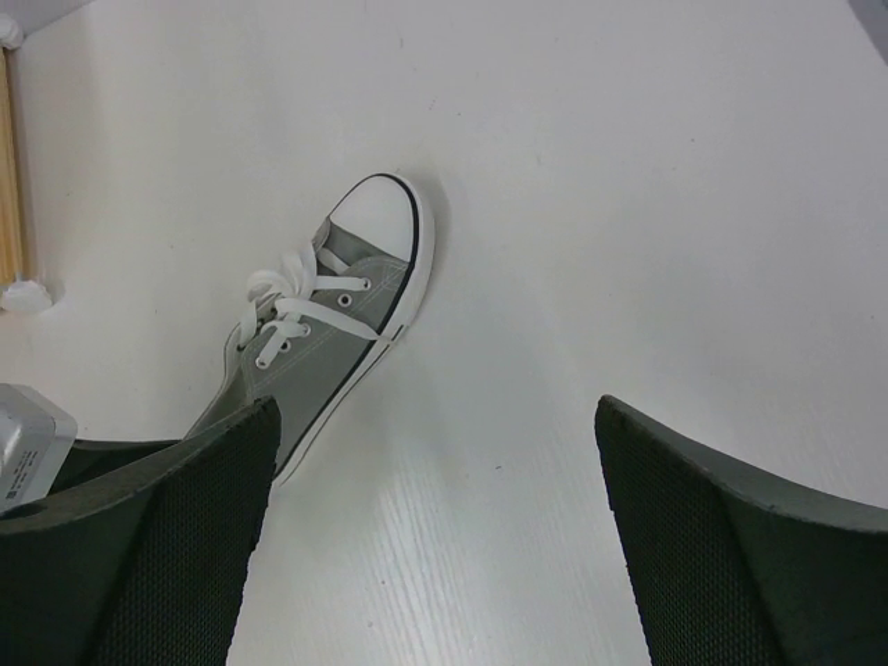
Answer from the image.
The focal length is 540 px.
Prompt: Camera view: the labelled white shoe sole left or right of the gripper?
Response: left

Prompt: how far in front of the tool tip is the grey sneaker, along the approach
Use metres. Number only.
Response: 0.150

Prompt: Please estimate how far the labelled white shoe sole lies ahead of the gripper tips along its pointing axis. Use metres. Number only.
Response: 0.177

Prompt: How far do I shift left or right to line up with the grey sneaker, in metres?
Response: left 0.072

